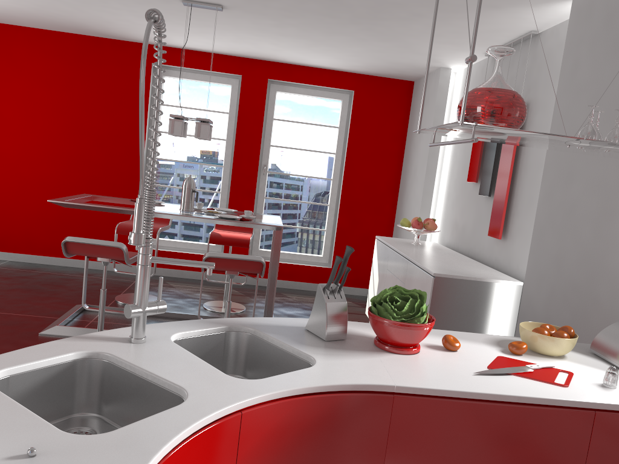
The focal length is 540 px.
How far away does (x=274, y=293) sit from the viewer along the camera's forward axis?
13.3 feet

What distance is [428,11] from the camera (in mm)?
3656

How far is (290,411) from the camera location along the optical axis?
1.40 metres

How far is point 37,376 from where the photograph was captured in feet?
4.50

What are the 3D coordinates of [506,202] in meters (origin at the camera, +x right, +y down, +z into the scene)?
(1.45, -0.22, 3.94)

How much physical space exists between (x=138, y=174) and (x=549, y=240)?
4.59 m

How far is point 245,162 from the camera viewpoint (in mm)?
6209

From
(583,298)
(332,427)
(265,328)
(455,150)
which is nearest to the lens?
(332,427)

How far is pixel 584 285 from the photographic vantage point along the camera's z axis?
2644mm

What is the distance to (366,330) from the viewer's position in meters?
1.99

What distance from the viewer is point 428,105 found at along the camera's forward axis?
560 centimetres

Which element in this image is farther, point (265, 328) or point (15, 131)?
point (15, 131)

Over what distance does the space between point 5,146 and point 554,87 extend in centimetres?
556

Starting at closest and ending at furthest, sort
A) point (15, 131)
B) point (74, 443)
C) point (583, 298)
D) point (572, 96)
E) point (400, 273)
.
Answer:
point (74, 443), point (583, 298), point (572, 96), point (400, 273), point (15, 131)

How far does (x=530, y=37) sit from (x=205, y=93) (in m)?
3.61

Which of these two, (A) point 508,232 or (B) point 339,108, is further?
(B) point 339,108

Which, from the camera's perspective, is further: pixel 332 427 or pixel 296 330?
pixel 296 330

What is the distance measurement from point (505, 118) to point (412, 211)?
164 inches

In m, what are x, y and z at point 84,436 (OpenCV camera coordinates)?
(-0.44, 0.40, 1.04)

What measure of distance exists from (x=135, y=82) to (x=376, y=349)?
516 centimetres

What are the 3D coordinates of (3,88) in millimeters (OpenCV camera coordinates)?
(-3363, -1577, 5887)

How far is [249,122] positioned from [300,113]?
2.05ft

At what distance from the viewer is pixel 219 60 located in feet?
19.8
